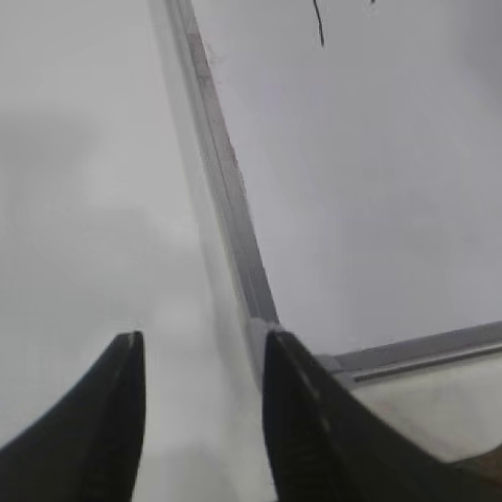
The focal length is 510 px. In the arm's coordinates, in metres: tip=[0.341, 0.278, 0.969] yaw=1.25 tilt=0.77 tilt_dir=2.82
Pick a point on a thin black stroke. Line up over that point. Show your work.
Thin black stroke: pixel (320, 21)
Spot straight below the gripper: (197, 426)
Error right in the image ≈ 0.094 m
Error up in the image ≈ 0.303 m
Image right, in the arm's axes = (cos(yaw), sin(yaw)) = (cos(1.25), sin(1.25)) = (0.315, 0.949)
Image up, in the arm's axes = (-sin(yaw), cos(yaw)) = (-0.949, 0.315)
Move = error right * image right + error up * image up = 0.094 * (0.315, 0.949) + 0.303 * (-0.949, 0.315) = (-0.258, 0.185) m
Goal = tip + move = (0.341, 0.278) + (-0.258, 0.185) = (0.083, 0.463) m
Length of the move = sqrt((-0.258)^2 + 0.185^2) = 0.317 m
Lined up already (within 0.02 m)? 0.317 >= 0.02, so no
